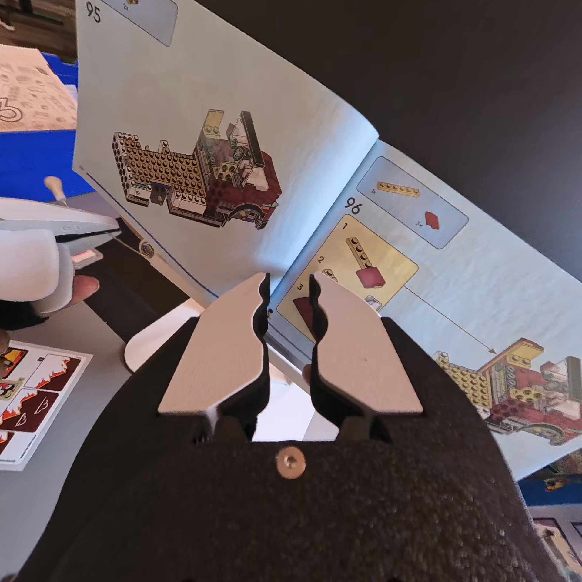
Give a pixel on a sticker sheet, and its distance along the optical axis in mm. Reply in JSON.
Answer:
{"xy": [41, 396], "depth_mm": 219}

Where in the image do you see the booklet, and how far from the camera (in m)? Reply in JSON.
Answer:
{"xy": [220, 94], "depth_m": 0.124}

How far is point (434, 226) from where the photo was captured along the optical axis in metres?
0.12

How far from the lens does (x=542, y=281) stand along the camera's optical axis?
117 mm

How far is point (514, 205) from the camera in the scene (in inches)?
4.47

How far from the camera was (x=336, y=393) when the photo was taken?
0.221 ft

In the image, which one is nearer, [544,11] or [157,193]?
[544,11]

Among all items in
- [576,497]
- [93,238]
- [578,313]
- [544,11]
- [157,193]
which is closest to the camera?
[544,11]

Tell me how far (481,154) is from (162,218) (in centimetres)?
17.6

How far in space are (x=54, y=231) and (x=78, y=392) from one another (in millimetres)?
166

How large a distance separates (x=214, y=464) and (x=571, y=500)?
0.37 meters

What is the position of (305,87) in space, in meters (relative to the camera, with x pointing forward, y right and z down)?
(0.112, 0.006, -0.093)

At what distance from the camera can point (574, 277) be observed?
11.4cm

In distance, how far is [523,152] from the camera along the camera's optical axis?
0.358ft

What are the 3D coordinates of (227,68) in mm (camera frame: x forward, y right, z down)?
(120, -31, -109)

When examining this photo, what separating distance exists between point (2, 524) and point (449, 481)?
0.29 meters

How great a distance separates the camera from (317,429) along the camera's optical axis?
307mm

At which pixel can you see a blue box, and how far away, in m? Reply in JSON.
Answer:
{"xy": [31, 157], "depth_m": 0.291}

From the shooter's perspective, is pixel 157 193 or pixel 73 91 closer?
pixel 157 193

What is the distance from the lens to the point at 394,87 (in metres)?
0.11
